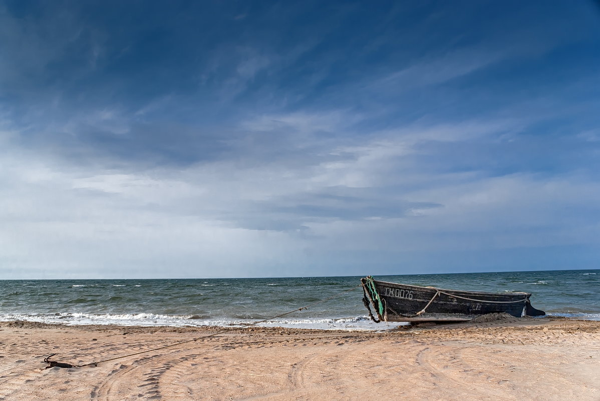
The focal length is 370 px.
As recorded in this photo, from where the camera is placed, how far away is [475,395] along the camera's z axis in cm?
461

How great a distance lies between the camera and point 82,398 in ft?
15.3

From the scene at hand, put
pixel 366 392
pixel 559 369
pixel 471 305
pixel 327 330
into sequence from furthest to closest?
pixel 471 305 → pixel 327 330 → pixel 559 369 → pixel 366 392

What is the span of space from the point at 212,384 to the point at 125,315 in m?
11.6

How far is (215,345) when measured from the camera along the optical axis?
8125 millimetres

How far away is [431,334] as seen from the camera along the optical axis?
32.2 feet

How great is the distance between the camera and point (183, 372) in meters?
5.74

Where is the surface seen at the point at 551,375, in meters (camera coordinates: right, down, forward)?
(3.69, 2.57, 5.44)

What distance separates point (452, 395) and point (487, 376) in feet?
3.81

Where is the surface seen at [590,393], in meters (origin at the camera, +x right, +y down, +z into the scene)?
(3.63, 2.41, 4.62)

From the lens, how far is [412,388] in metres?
4.87

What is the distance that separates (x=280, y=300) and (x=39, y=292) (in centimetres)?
1972

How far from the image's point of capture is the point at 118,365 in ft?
20.4

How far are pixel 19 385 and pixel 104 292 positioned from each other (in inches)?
1004

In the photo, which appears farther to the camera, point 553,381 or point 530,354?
point 530,354

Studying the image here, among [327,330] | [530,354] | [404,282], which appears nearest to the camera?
[530,354]

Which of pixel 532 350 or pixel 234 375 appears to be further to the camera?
pixel 532 350

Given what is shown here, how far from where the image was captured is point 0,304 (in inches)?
787

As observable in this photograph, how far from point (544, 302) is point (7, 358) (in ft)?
72.6

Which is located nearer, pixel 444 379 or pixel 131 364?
pixel 444 379

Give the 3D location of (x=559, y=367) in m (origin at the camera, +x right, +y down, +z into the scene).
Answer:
(4.10, 2.65, 5.86)

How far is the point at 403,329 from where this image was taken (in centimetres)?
1162

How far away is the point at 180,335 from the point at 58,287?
3782 cm
